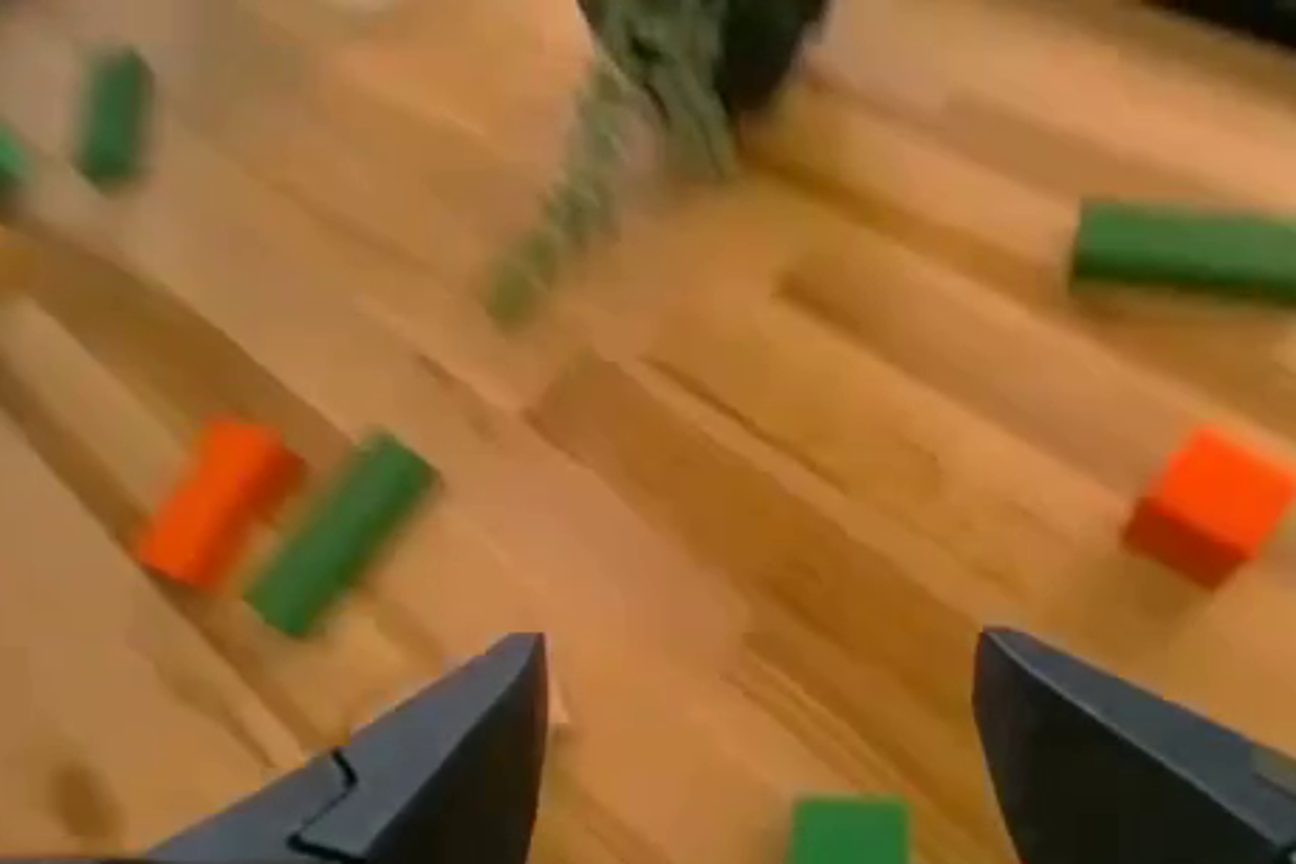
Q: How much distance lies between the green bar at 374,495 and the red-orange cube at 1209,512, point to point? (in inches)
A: 10.4 inches
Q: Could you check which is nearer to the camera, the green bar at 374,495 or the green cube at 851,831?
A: The green cube
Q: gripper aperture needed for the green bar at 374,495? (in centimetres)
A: 2.8 centimetres
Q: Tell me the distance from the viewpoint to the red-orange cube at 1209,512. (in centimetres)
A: 24.9 centimetres
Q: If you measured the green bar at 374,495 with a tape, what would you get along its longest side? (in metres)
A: 0.075 metres
